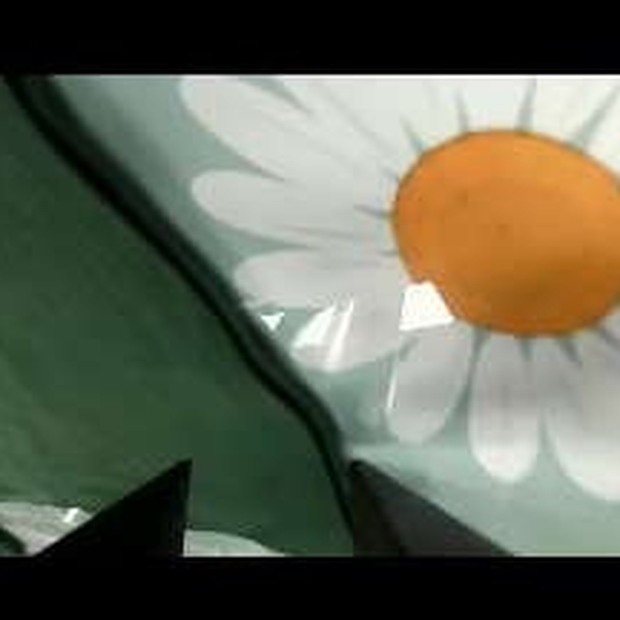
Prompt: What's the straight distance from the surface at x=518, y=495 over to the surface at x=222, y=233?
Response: around 108 mm

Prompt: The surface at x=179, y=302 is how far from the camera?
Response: around 186 mm

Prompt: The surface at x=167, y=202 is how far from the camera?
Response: around 162 mm

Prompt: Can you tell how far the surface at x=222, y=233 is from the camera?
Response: around 162 mm

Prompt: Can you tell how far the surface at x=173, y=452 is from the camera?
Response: around 246 mm

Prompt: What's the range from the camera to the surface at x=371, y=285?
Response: around 152 mm

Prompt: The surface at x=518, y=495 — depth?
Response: around 185 mm

